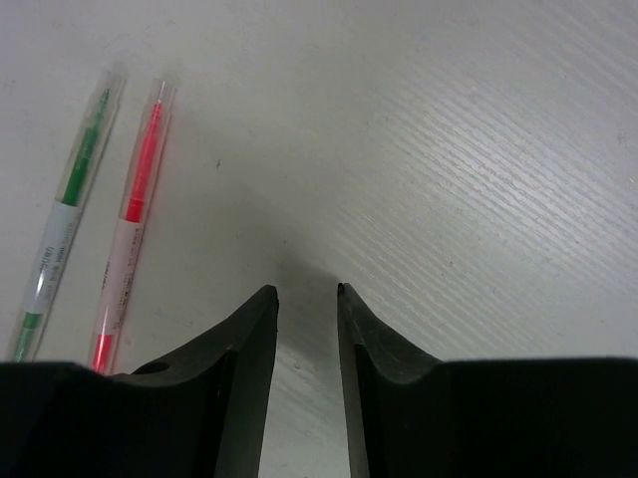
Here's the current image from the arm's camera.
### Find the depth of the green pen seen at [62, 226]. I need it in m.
0.157 meters

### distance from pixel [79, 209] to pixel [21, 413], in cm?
14.7 centimeters

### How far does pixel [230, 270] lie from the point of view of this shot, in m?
0.155 meters

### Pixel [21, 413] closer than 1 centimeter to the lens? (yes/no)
No

